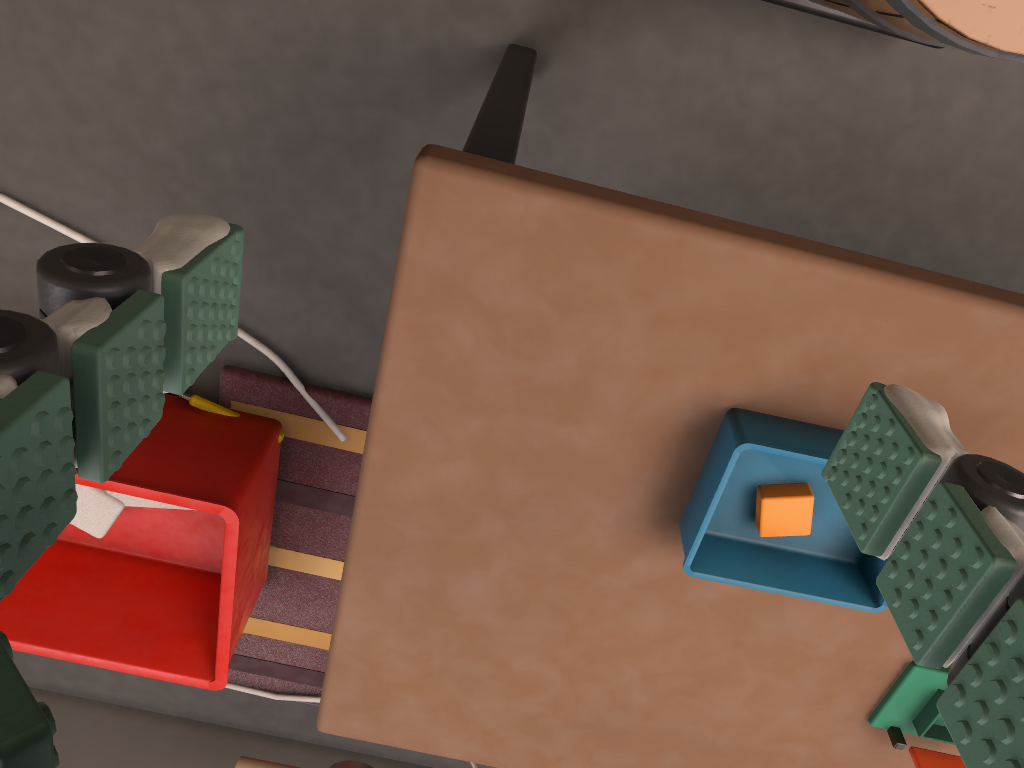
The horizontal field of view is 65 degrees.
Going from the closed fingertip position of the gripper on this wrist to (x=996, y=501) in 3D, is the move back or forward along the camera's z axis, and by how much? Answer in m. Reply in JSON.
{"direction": "back", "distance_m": 0.031}

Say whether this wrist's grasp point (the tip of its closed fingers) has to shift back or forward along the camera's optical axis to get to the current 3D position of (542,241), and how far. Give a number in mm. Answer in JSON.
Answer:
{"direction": "forward", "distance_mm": 460}

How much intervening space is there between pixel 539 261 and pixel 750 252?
0.525ft

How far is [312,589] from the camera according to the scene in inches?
74.92

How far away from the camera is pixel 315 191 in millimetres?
1428

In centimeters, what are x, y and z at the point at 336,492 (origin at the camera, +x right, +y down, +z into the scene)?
(-38.4, 23.7, 174.3)

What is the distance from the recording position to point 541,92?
4.326ft

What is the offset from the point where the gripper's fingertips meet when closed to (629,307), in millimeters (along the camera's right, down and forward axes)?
(86, -56, 484)

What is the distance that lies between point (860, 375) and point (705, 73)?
31.74 inches

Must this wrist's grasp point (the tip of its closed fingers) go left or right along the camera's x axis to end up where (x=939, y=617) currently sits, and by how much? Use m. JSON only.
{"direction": "right", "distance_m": 0.054}

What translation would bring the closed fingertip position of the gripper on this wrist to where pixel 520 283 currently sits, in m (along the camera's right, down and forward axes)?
(0.000, -0.074, 0.479)

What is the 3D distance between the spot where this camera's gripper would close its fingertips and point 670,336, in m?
0.511

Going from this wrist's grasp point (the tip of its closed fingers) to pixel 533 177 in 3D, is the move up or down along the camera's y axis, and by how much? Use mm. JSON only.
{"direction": "up", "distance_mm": 151}

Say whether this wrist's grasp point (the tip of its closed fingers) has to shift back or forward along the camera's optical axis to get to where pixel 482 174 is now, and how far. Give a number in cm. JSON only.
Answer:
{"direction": "forward", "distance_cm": 44.0}

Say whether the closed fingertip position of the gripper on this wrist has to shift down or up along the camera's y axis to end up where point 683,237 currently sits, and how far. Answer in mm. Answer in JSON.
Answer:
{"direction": "up", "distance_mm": 105}

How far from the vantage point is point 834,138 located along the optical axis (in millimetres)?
1328

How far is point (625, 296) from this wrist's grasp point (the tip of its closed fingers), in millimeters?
490

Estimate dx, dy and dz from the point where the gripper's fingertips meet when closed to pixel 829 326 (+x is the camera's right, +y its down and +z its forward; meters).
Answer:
(0.244, -0.040, 0.482)

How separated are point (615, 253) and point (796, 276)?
14.0 centimetres

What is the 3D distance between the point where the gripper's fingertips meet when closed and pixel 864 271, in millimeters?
536
